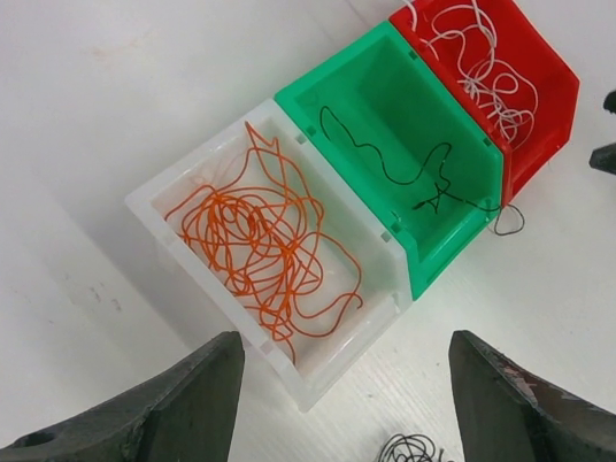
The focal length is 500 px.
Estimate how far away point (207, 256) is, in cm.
37.2
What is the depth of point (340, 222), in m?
0.38
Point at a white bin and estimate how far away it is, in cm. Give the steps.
Position in the image: (328, 353)
Endpoints: (193, 151), (365, 349)
Size in pixels = √((365 - 193)² + (349 - 151)²) = 262 px
True size ≈ 18.2 cm
Depth = focal length × true size / size in pixels = 500 × 18.2 / 262 = 34.7 cm
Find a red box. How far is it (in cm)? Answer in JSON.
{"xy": [524, 51], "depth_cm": 44.8}
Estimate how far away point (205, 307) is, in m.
0.38
